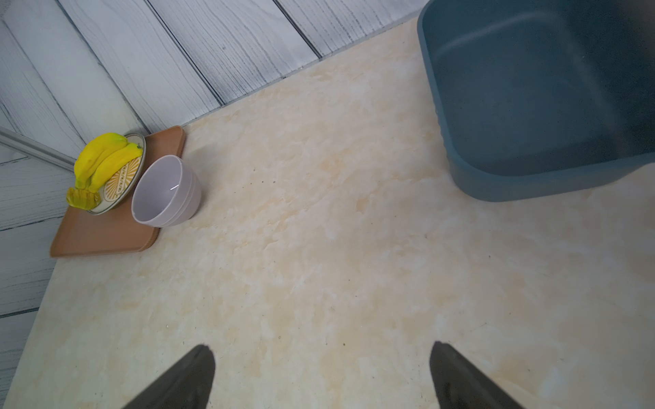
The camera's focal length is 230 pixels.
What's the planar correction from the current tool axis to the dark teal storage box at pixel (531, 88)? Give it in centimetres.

right: 22.2, up: 9.4

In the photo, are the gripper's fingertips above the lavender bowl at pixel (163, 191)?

no

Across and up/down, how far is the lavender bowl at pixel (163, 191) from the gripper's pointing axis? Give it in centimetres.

left: 29.2, down: 5.6

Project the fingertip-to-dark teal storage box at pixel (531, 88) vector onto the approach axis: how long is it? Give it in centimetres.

21.9

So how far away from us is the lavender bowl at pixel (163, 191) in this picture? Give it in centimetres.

41.5

